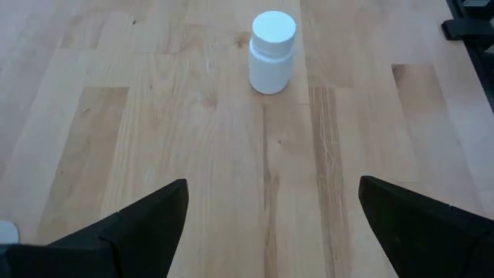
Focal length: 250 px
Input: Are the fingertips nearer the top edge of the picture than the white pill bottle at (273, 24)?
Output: no
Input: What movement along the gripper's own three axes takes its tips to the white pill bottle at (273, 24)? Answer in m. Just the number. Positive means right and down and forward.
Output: 0.009, -0.076, 0.125
